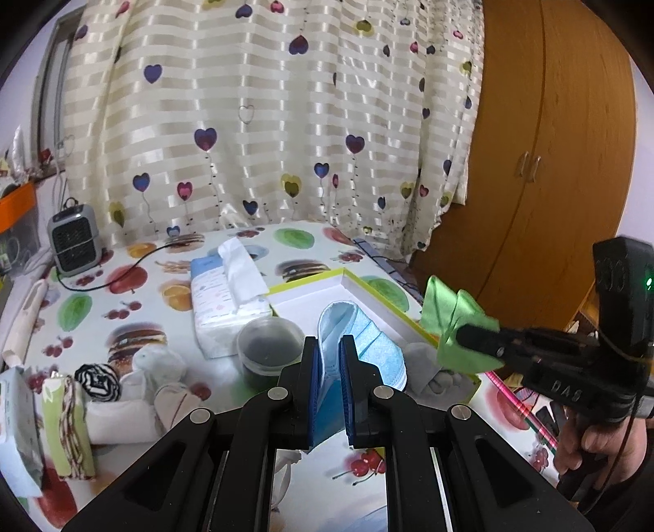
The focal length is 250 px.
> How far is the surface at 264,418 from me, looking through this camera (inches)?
Roughly 2.6 inches.
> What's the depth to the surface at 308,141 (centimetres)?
62.9 centimetres, roughly.
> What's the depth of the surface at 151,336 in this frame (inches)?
It's about 10.8 inches away.
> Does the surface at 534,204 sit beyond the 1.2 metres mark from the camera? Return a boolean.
False
